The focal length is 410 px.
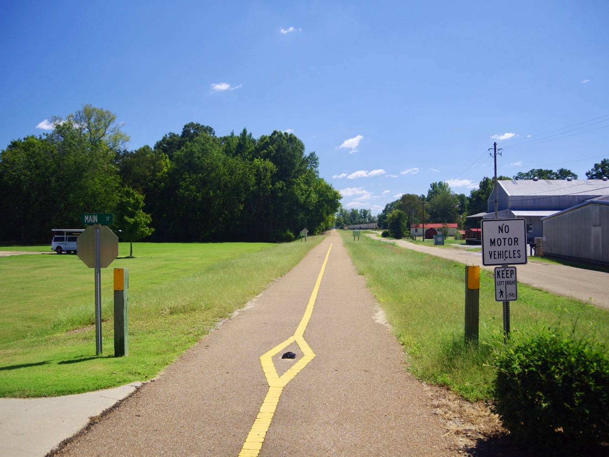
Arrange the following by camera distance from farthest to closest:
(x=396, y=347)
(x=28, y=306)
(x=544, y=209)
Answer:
(x=544, y=209), (x=28, y=306), (x=396, y=347)

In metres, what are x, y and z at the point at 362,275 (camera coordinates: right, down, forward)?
(2.68, 2.22, 19.10)

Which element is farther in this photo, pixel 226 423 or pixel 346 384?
pixel 346 384

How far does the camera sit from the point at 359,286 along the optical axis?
50.8 feet

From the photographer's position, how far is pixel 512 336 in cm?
599

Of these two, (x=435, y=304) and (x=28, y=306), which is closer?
(x=435, y=304)

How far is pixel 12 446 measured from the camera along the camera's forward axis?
142 inches

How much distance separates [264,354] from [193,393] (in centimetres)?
192

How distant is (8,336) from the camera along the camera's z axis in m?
10.4

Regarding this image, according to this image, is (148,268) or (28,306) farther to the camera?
(148,268)

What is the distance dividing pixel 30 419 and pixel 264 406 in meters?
2.40

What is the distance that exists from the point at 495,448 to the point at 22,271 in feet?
92.3

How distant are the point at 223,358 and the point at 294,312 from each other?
160 inches

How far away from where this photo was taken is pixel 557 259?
31785mm

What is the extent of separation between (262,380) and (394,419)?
1886mm

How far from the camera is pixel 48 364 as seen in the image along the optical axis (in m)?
6.25

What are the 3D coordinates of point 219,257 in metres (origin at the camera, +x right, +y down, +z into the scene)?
(-7.50, 2.61, 35.89)

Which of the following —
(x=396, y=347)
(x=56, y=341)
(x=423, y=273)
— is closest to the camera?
(x=396, y=347)

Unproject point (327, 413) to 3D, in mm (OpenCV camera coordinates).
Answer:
(244, 1983, 4371)

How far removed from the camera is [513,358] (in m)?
3.84

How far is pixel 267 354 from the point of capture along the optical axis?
22.0 feet

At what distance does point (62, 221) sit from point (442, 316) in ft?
230

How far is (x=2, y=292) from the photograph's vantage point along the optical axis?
55.1 feet
